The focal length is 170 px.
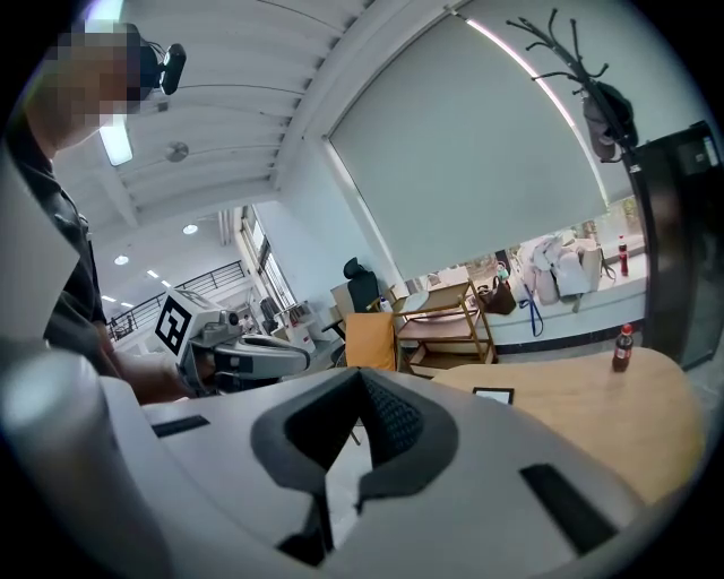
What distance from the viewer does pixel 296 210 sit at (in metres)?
2.10

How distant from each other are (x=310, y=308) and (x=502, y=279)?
2.22 metres

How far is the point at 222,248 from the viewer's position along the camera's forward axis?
502.9 cm

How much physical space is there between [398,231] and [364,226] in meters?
0.32

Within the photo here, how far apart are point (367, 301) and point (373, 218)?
0.82 m

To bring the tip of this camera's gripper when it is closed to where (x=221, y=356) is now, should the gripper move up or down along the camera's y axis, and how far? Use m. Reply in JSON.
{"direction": "down", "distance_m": 0.024}

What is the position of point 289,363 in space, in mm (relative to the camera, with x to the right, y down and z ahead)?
(-83, 86, 173)

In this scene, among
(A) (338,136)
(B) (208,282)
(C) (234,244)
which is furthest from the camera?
(C) (234,244)

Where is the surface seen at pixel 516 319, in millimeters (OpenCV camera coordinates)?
(1019, 219, 908)

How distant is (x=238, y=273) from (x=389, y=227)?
616.8cm

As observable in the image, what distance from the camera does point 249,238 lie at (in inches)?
207.48

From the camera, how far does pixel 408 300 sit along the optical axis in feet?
4.03

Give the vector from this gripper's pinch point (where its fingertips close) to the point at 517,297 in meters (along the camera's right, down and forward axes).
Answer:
(1.017, 0.021, 0.793)

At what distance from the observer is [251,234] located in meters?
5.01

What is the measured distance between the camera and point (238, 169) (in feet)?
5.28

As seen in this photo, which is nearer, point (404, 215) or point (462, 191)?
point (462, 191)

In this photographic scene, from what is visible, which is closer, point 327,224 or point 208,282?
point 327,224

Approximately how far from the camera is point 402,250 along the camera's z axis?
1579 millimetres

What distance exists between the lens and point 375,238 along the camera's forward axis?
162.0 centimetres

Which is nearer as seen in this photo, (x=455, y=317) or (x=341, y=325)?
(x=455, y=317)

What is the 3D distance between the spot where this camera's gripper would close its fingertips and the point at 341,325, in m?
1.75

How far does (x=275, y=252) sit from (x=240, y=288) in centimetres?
351.3

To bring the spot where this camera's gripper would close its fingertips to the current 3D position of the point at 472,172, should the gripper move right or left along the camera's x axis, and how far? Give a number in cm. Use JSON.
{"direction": "right", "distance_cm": 74.9}

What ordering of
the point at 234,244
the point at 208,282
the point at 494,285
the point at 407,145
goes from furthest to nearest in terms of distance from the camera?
the point at 234,244
the point at 208,282
the point at 407,145
the point at 494,285

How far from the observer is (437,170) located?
42.21 inches

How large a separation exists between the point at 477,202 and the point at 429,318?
96.9 centimetres

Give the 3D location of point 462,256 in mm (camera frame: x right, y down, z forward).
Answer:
(773, -240, 1226)
